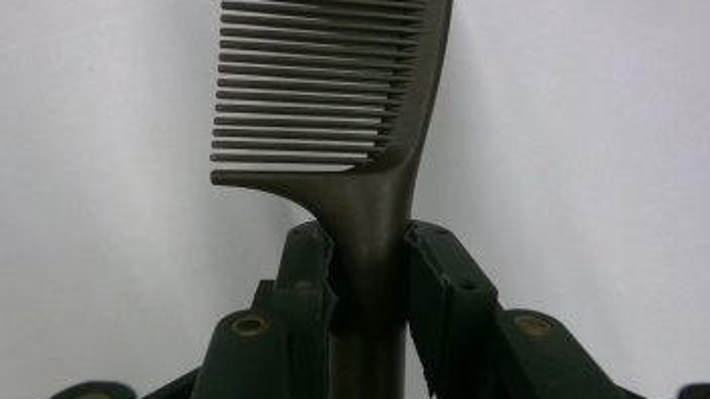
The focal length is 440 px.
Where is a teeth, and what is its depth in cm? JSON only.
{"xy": [317, 45], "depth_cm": 8.3}
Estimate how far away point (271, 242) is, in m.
0.15
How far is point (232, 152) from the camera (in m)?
0.09
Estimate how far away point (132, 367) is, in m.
0.14
